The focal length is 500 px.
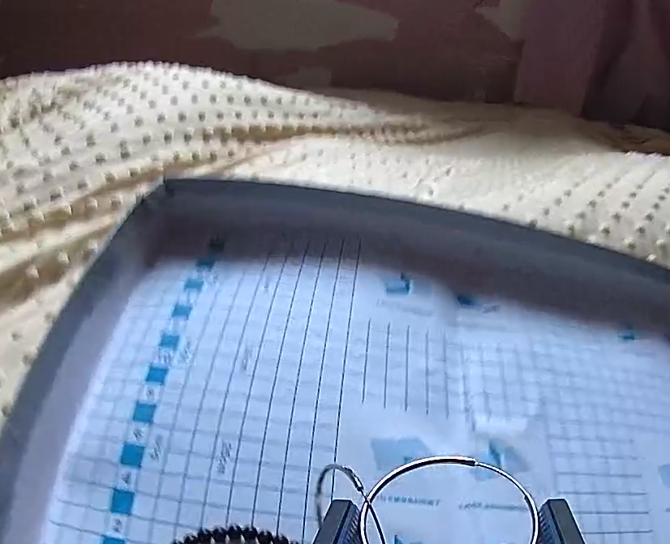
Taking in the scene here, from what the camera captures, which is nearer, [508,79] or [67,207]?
[67,207]

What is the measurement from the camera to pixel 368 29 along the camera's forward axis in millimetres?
901

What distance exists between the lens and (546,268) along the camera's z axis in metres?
0.281

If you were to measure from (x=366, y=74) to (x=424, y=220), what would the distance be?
0.762 meters

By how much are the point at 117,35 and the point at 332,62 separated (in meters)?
0.483

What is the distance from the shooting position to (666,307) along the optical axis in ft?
0.902

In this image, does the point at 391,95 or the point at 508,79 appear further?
the point at 508,79

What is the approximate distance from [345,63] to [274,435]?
890 mm

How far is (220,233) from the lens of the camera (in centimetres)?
28.1

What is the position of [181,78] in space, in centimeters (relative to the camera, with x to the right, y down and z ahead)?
(-15.8, -19.6, 45.5)

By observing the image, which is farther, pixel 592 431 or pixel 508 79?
pixel 508 79

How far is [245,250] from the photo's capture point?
10.94 inches

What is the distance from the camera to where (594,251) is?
0.907 feet

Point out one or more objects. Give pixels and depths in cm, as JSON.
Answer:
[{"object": "grey tray", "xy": [68, 360], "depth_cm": 19.5}]

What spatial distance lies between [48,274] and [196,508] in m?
0.181

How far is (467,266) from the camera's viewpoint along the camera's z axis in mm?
282

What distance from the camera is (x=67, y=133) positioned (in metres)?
0.364

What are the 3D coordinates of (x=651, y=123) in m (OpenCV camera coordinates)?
(0.611, -0.342, 0.841)
